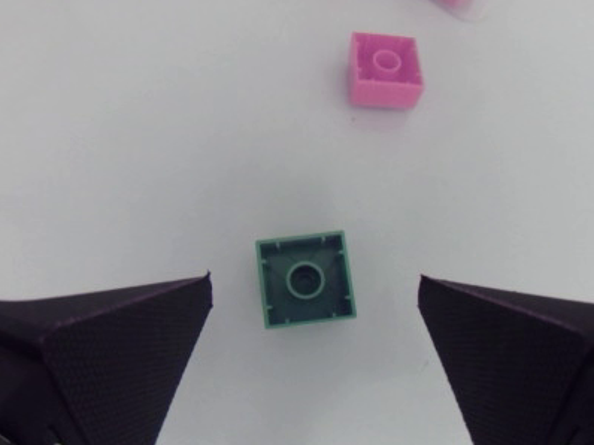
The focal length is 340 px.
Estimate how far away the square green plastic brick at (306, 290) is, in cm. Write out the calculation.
Actual size ~ 3.1 cm
Endpoints: (299, 236), (310, 321)
Apparent size = sqrt((310 - 299)**2 + (321 - 236)**2) = 86 px
Distance = focal length * actual size / apparent size = 340 * 3.1 / 86 = 12.3 cm
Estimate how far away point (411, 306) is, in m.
0.133
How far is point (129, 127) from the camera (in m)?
0.153
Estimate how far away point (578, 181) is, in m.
0.155
